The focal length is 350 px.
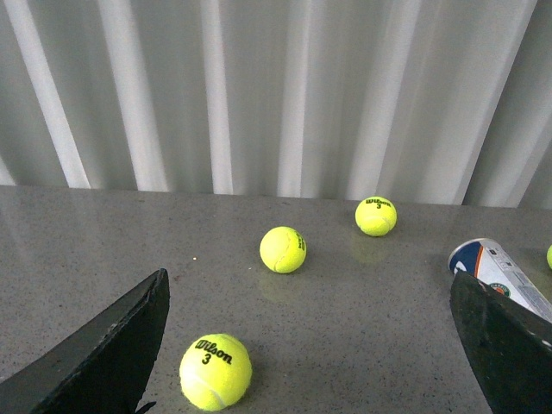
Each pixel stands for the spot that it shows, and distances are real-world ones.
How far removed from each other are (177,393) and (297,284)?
0.689ft

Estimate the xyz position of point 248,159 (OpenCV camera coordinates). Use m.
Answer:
(-0.053, -0.103, 0.674)

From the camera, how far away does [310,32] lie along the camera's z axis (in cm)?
53.3

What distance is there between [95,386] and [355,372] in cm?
35.9

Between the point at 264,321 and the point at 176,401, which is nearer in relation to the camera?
the point at 176,401

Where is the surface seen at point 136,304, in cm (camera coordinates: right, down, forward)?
(-3.3, 2.2, 8.1)

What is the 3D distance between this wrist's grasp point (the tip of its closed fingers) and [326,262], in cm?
44.2

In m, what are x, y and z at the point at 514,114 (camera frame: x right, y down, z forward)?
(0.437, -0.179, 0.624)

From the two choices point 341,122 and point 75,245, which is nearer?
point 75,245

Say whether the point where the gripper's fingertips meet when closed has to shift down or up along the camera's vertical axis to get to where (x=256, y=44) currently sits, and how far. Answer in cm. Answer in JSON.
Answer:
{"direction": "up", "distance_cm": 29.5}

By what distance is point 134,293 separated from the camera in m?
0.085

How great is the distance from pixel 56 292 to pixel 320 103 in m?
0.496

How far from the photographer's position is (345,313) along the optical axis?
1.458ft

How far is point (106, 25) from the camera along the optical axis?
53.2 centimetres

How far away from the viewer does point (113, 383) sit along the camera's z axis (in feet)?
0.237

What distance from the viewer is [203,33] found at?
1.767 ft

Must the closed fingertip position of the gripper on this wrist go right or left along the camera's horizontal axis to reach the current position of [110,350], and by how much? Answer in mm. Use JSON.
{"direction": "left", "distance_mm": 43}

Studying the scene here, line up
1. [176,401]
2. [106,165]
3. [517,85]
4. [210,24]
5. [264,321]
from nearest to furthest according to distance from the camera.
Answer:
[176,401], [264,321], [210,24], [517,85], [106,165]

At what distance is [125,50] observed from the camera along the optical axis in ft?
1.793

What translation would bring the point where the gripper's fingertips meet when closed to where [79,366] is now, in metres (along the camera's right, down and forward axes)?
(-0.045, 0.007, -0.039)

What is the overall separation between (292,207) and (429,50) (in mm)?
360

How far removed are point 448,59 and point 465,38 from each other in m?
0.037

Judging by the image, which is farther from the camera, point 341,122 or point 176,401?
point 341,122

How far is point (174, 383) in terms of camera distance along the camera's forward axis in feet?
1.147

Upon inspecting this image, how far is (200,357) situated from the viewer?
0.309m

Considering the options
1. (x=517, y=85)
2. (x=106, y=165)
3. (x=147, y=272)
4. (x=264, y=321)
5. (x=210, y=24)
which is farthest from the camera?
(x=106, y=165)

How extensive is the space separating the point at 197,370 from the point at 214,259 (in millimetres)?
232
